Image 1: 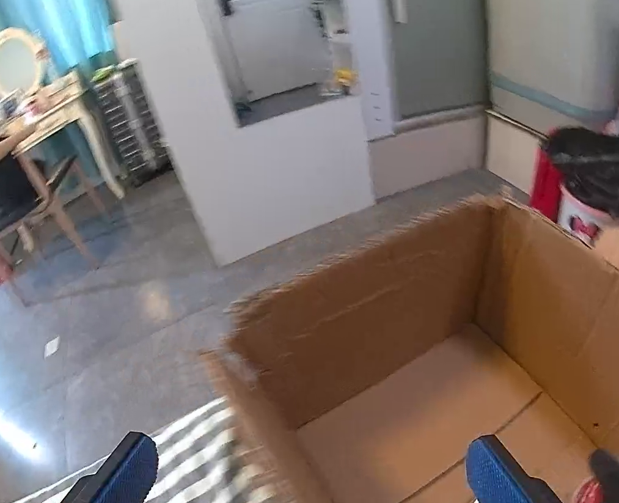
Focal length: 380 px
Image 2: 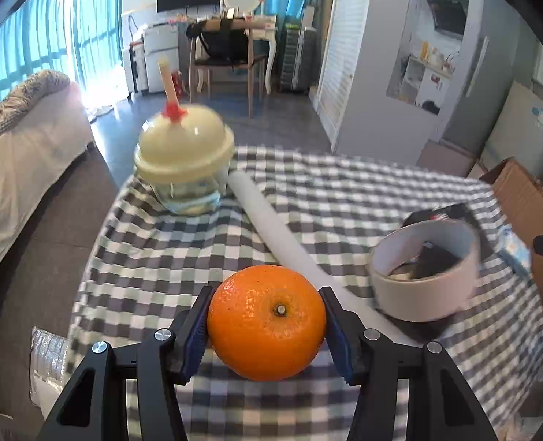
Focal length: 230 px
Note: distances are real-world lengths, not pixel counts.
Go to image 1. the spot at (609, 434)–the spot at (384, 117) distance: 125 cm
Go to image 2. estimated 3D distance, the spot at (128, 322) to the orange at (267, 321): 11 cm
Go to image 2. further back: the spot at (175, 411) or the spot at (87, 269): the spot at (87, 269)
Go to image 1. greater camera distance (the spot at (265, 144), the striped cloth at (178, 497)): the spot at (265, 144)
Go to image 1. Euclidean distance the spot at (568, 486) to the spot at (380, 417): 18 cm
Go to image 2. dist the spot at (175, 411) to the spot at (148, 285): 12 cm
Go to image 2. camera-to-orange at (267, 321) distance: 7 cm
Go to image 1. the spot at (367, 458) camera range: 27 cm
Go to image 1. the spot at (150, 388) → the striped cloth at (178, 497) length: 84 cm
